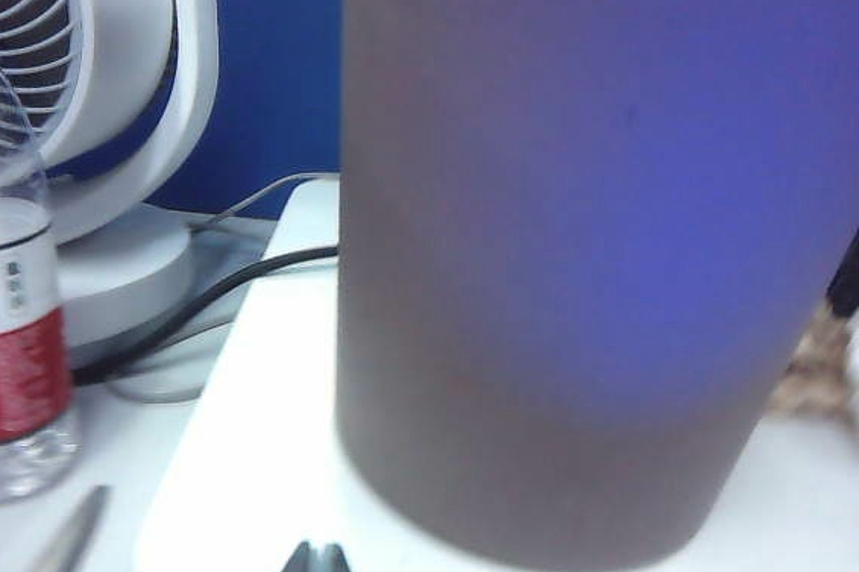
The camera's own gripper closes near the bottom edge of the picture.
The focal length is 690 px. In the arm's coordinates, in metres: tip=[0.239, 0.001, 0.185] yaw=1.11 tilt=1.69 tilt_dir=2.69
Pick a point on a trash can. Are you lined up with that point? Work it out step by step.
Trash can: at (586, 245)
Spot straight below the gripper: below the picture
Offset right in the picture ≈ 0.063 m
Offset up in the picture ≈ 0.105 m
Picture right, in the arm's axes = (cos(yaw), sin(yaw)) = (cos(1.11), sin(1.11)) = (0.445, 0.896)
Picture up, in the arm's axes = (-sin(yaw), cos(yaw)) = (-0.896, 0.445)
Move = offset right × picture right + offset up × picture up = 0.063 × (0.445, 0.896) + 0.105 × (-0.896, 0.445) = (-0.066, 0.103) m
New position = tip + move = (0.239, 0.001) + (-0.066, 0.103) = (0.173, 0.104) m
Length of the move = √((-0.066)² + 0.103²) = 0.122 m
Lined up (within 0.02 m)? 0.122 ≥ 0.02, so no
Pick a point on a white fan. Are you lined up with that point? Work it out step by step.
White fan: at (102, 61)
Spot straight below the gripper: below the picture
Offset right in the picture ≈ -0.134 m
Offset up in the picture ≈ 0.282 m
Picture right, in the arm's axes = (cos(yaw), sin(yaw)) = (cos(1.11), sin(1.11)) = (0.445, 0.896)
Picture up, in the arm's axes = (-sin(yaw), cos(yaw)) = (-0.896, 0.445)
Move = offset right × picture right + offset up × picture up = -0.134 × (0.445, 0.896) + 0.282 × (-0.896, 0.445) = (-0.312, 0.005) m
New position = tip + move = (0.239, 0.001) + (-0.312, 0.005) = (-0.073, 0.006) m
Length of the move = √((-0.312)² + 0.005²) = 0.312 m
Lined up (within 0.02 m)? 0.312 ≥ 0.02, so no
